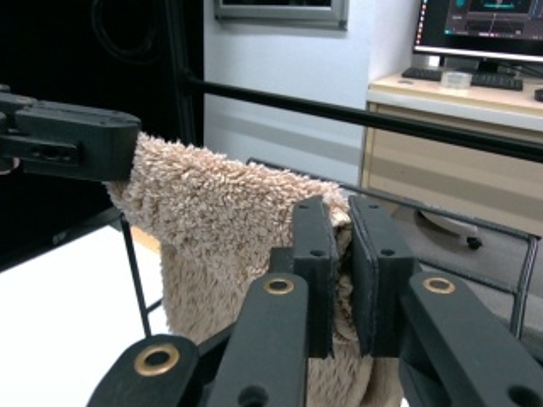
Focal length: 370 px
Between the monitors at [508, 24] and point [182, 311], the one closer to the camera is point [182, 311].
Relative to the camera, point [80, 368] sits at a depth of 0.43m.
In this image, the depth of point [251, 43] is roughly 1.54m.
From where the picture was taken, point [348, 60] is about 1.30m away.
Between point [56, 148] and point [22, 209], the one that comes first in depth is point [56, 148].
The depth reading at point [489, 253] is 1.59m.
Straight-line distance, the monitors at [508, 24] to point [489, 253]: 0.95m.
